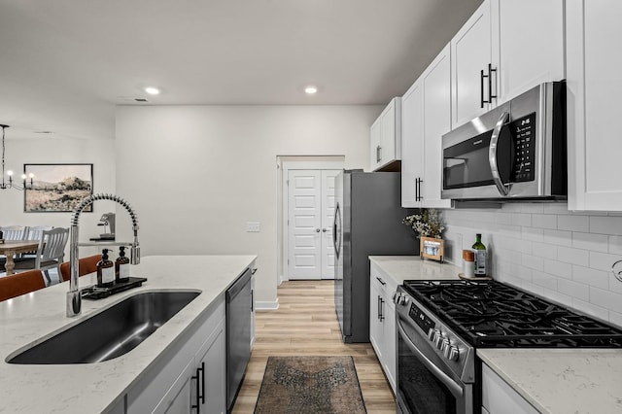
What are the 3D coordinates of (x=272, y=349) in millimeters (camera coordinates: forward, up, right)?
(3037, -1329, -358)

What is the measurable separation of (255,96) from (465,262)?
2.98 meters

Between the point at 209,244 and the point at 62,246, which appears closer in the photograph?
the point at 209,244

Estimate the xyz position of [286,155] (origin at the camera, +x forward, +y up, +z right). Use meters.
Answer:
(4.23, 0.68, -0.32)

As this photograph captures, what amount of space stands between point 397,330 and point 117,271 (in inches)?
62.6

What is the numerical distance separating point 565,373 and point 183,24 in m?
2.82

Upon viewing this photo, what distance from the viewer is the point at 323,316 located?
394 cm

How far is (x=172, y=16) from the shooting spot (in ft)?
7.38

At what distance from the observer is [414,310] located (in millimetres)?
1577

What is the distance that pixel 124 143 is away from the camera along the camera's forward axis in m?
4.21

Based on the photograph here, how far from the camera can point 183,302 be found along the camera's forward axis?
1.76 metres

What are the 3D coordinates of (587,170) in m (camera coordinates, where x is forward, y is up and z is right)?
(0.99, 0.11, 0.84)

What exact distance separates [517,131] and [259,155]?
3.34 m

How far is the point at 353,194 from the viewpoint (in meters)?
3.11

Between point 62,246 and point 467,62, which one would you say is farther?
point 62,246

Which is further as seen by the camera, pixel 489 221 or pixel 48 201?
pixel 48 201

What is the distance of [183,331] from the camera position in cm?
119

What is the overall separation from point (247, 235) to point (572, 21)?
3736 millimetres

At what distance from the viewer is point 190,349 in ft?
4.29

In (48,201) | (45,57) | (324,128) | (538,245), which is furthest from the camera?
(48,201)

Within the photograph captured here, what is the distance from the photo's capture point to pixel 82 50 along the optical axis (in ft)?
9.07

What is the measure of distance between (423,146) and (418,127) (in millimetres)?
189

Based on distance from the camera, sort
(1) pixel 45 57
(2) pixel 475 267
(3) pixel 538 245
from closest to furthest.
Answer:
(3) pixel 538 245, (2) pixel 475 267, (1) pixel 45 57
